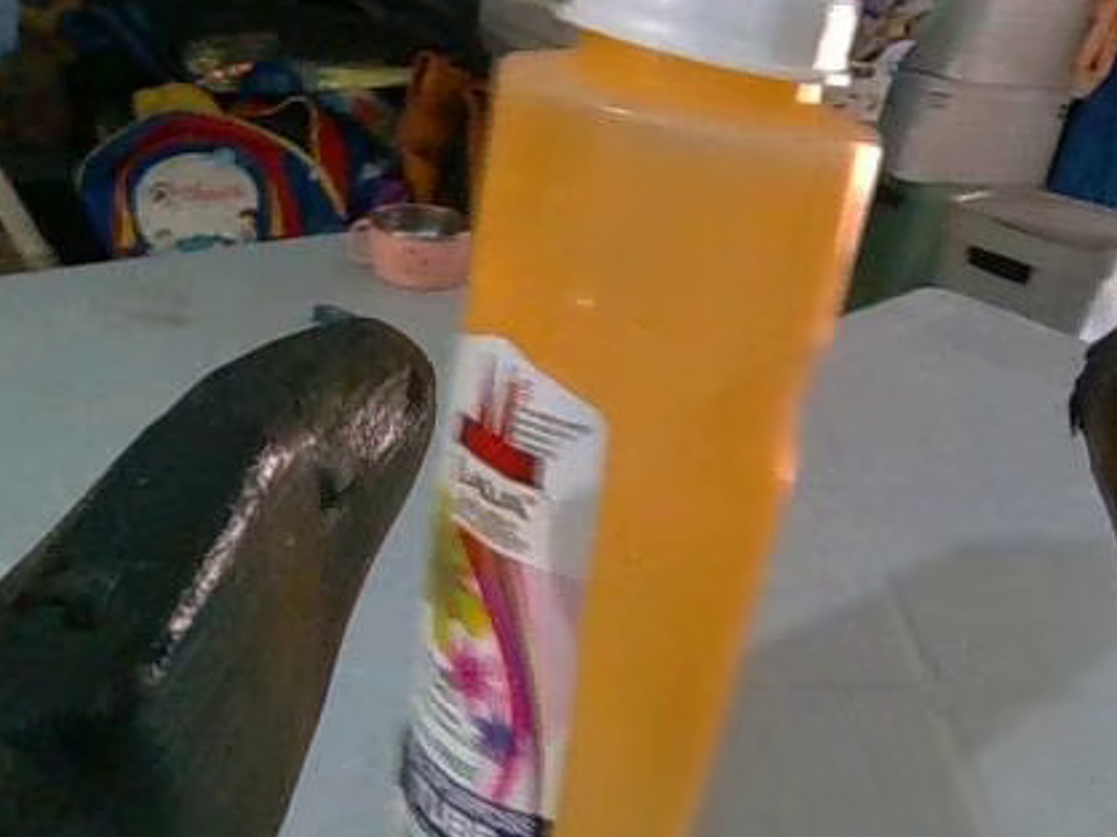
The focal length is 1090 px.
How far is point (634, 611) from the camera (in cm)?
16.2
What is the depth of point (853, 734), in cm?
27.7
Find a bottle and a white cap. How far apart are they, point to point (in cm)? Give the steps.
Bottle: at (672, 204), depth ≈ 14.2 cm
White cap: at (696, 4), depth ≈ 14.5 cm
Offset in the image plane ≈ 2.7 cm
Depth offset = 14.5 − 14.2 = 0.3 cm
Distance = √(offset in the image plane² + depth offset²) = √(2.7² + 0.3²) = 2.7 cm
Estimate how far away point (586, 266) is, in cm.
14.7
